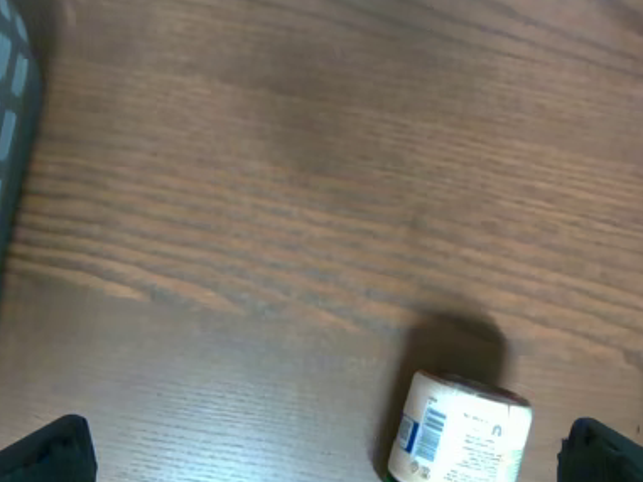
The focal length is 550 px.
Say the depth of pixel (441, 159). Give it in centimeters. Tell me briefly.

The depth is 35 centimeters.

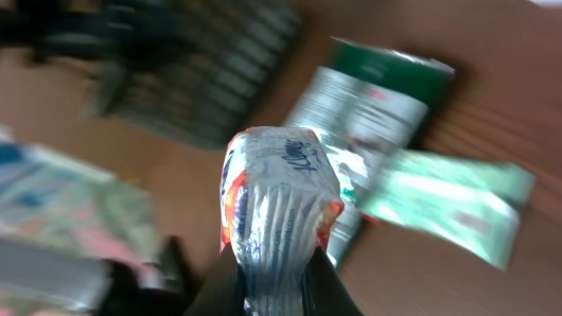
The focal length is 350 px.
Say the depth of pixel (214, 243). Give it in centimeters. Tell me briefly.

The depth is 64 centimeters.

